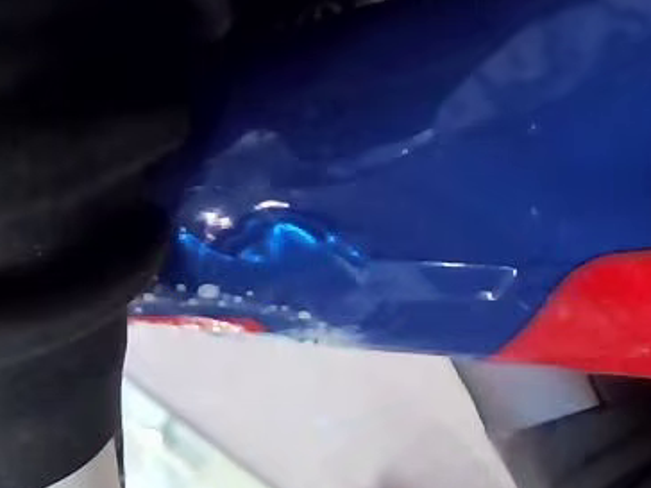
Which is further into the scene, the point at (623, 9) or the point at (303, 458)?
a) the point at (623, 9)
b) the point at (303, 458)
b
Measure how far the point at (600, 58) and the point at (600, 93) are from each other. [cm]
0.4 cm
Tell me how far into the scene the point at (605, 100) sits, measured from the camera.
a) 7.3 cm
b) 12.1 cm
a
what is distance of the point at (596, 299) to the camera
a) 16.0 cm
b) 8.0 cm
b
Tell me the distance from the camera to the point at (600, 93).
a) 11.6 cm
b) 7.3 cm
b
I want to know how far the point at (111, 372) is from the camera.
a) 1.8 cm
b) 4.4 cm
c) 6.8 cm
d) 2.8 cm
c
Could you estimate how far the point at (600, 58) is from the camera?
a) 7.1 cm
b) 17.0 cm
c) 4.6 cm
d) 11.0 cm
a
